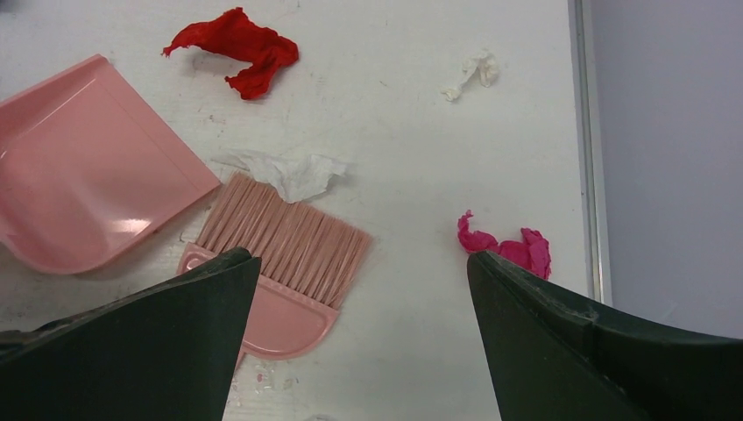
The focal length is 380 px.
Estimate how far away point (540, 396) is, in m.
0.090
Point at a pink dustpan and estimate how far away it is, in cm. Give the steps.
Location: (102, 173)
Edges: (25, 90), (133, 245)
Size in the image = sqrt((133 - 25)^2 + (245 - 90)^2) = 189 px
Real size ≈ 13.6 cm
Distance from the camera = focal length * real size / size in the image = 380 * 13.6 / 189 = 27.3 cm
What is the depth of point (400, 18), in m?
0.344
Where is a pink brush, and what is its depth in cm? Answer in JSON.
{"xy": [310, 247], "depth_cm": 29.0}
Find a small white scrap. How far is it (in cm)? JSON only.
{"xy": [481, 63], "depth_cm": 32.7}
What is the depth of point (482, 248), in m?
0.293
